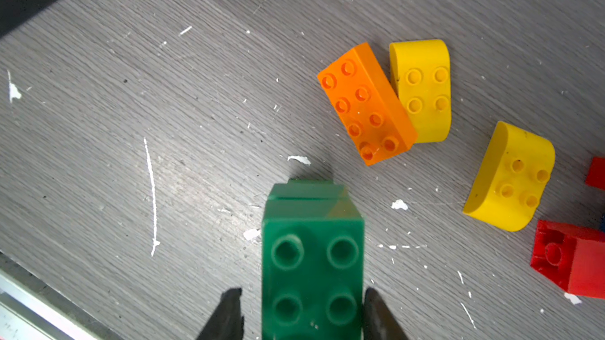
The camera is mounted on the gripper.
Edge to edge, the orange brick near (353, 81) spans 0.036 meters.
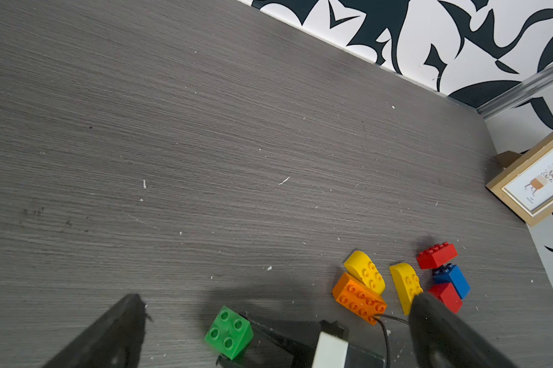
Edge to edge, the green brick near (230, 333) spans 0.037 meters.
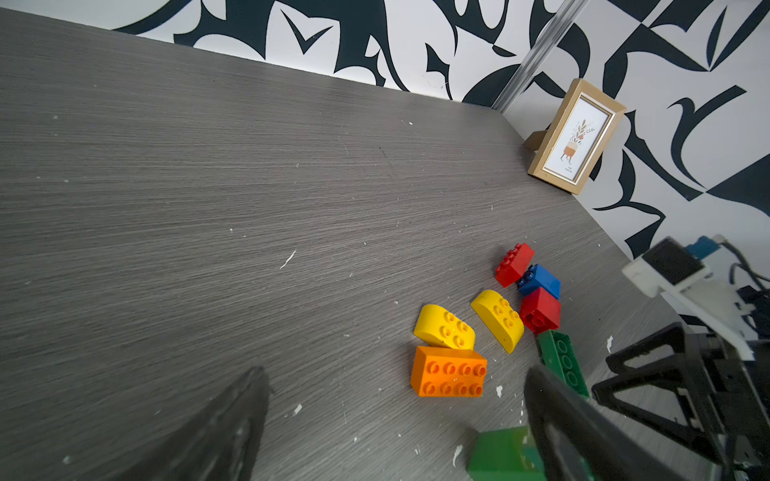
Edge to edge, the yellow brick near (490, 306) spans 0.036 meters.
